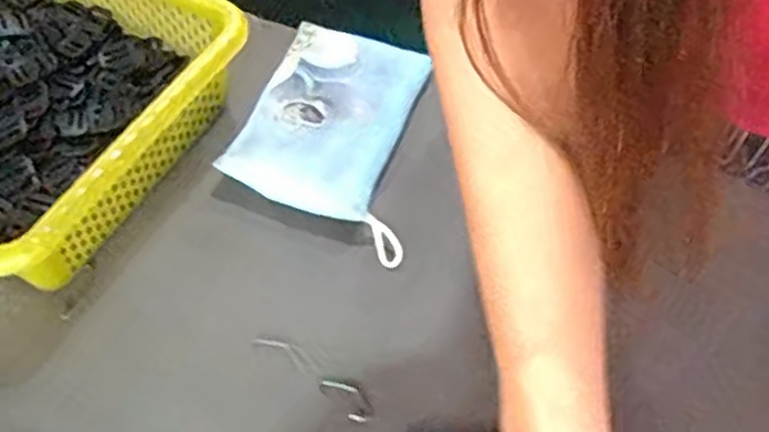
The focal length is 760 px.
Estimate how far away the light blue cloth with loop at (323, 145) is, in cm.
57.6
